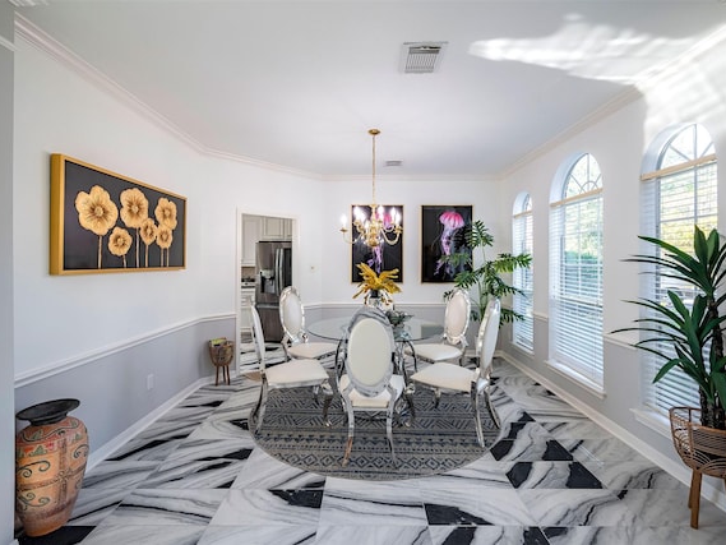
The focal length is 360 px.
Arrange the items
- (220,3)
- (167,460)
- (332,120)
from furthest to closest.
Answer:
(332,120)
(167,460)
(220,3)

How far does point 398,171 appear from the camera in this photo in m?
5.03

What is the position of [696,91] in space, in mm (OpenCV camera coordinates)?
(2085, -1133, 2172)

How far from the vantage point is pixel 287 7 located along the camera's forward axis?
1.79m

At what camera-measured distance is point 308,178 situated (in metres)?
5.23

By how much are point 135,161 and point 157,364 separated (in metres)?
1.75

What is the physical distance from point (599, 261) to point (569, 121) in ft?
4.27

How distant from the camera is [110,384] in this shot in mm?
2649

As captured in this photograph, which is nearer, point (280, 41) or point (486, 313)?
point (280, 41)

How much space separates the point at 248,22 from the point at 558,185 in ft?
11.1

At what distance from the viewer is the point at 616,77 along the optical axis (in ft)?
7.99

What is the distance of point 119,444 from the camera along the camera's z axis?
8.90 feet

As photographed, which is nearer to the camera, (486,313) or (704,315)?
(704,315)

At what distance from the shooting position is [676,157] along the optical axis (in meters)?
2.43

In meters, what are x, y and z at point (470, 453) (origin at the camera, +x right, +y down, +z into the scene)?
(0.78, 1.32, 2.58)

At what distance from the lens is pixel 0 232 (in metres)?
1.67

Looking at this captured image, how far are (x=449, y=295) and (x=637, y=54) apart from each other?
2795 mm

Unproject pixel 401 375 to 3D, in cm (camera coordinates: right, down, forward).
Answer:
(34, 89, 307)

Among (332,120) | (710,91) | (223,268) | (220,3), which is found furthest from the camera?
(223,268)

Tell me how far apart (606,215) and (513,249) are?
2.05m

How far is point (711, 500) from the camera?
6.61 ft

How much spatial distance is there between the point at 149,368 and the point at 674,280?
4117mm

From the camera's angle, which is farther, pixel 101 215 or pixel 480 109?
pixel 480 109
